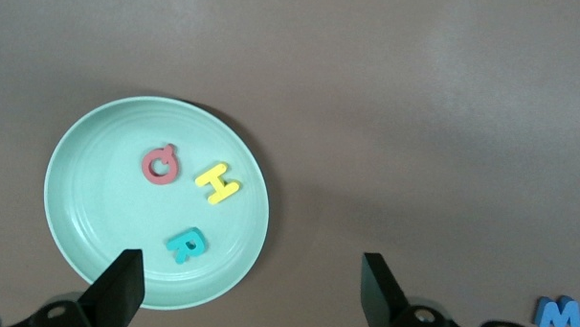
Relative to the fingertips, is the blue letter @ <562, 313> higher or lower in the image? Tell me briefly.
In the image, the blue letter @ <562, 313> appears lower than the fingertips.
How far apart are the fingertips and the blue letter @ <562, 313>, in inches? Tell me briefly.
Approximately 14.2 inches.
